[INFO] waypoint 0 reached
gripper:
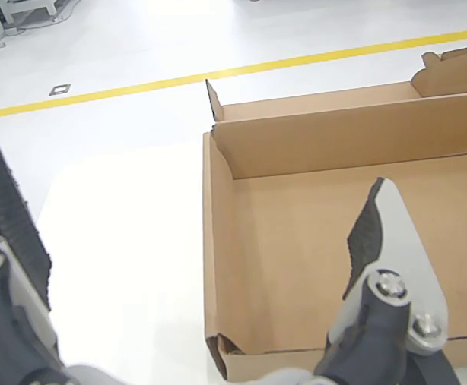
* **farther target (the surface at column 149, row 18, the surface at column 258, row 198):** The surface at column 149, row 18
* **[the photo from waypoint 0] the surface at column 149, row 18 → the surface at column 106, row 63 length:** 0.750 m
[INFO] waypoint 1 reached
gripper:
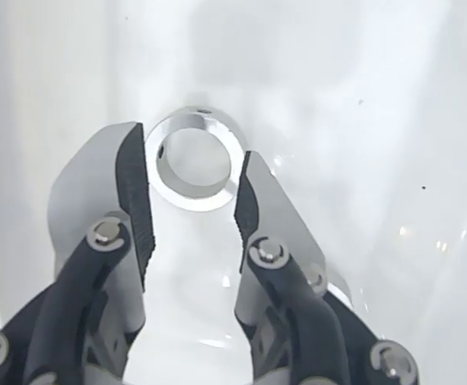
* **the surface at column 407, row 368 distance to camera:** 0.079 m
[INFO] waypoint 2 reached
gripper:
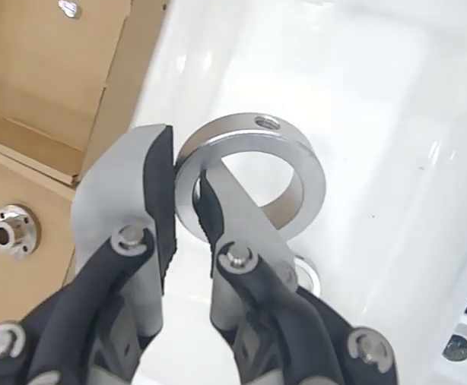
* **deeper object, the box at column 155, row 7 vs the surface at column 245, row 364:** The box at column 155, row 7
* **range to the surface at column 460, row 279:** 0.297 m
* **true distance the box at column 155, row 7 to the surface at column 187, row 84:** 0.067 m
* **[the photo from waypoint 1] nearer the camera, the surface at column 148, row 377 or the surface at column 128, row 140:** The surface at column 128, row 140
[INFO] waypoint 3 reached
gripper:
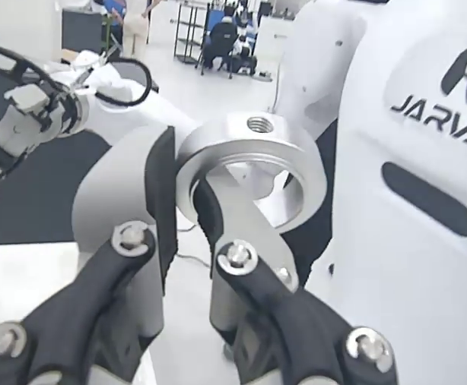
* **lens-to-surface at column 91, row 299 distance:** 0.075 m
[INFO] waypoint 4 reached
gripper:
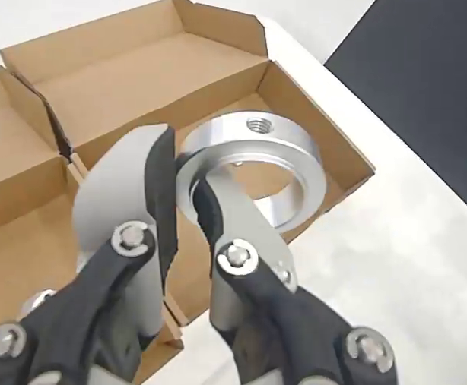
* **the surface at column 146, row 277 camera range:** 0.086 m
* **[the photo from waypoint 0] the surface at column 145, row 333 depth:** 0.296 m
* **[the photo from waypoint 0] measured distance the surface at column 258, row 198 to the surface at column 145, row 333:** 0.168 m
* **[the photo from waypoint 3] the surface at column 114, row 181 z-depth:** 0.102 m
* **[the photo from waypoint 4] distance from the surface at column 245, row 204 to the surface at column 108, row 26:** 0.553 m
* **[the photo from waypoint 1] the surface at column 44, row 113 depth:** 0.184 m
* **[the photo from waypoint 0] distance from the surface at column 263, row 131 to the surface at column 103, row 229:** 0.196 m
